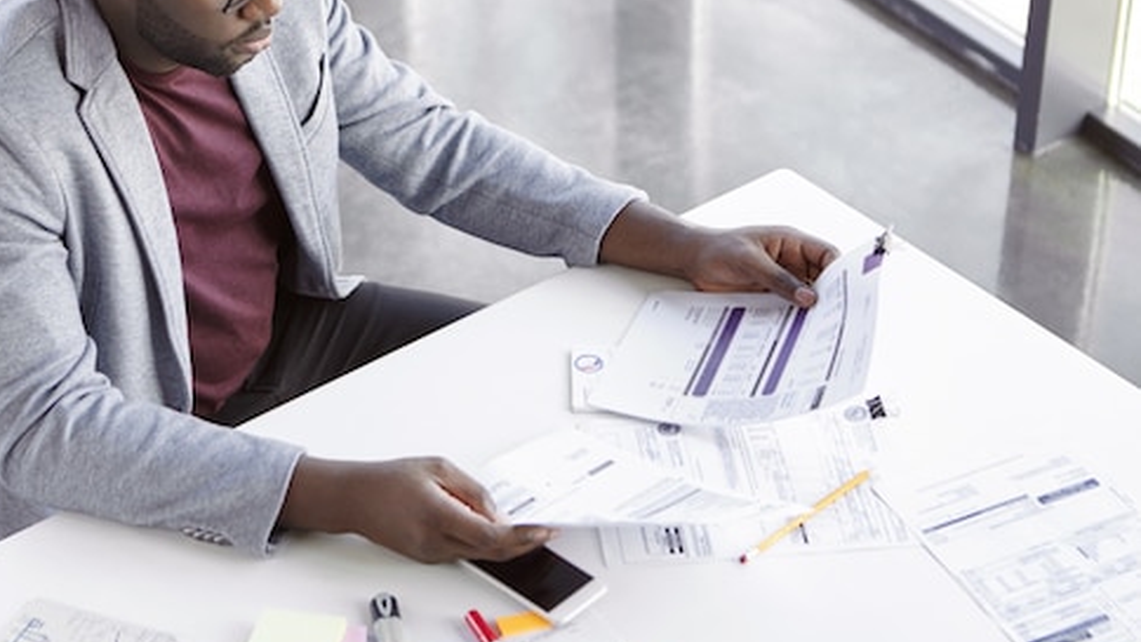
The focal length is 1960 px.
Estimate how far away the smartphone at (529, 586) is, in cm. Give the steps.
Opposite edges: (467, 560), (567, 623)
True size across the line of sight ≈ 11.7 cm
Size in the image = √((567 − 467)² + (623 − 560)²) = 118 px
Distance = focal length × true size ÷ size in the image = 1960 × 11.7 ÷ 118 = 194.3 cm
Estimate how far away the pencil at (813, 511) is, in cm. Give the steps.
Opposite edges: (740, 562), (870, 472)
True size across the line of sight ≈ 16.2 cm
Size in the image = √((870 − 740)² + (562 − 472)²) = 158 px
Distance = focal length × true size ÷ size in the image = 1960 × 16.2 ÷ 158 = 201.0 cm
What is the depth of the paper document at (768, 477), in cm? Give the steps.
Opposite edges: (599, 536), (897, 513)
True size across the line of sight ≈ 31.6 cm
Size in the image = √((897 − 599)² + (536 − 513)²) = 299 px
Distance = focal length × true size ÷ size in the image = 1960 × 31.6 ÷ 299 = 207.1 cm
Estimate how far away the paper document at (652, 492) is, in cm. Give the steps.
Opposite edges: (493, 508), (795, 508)
True size across the line of sight ≈ 30.9 cm
Size in the image = 795 − 493 = 302 px
Distance = focal length × true size ÷ size in the image = 1960 × 30.9 ÷ 302 = 200.5 cm
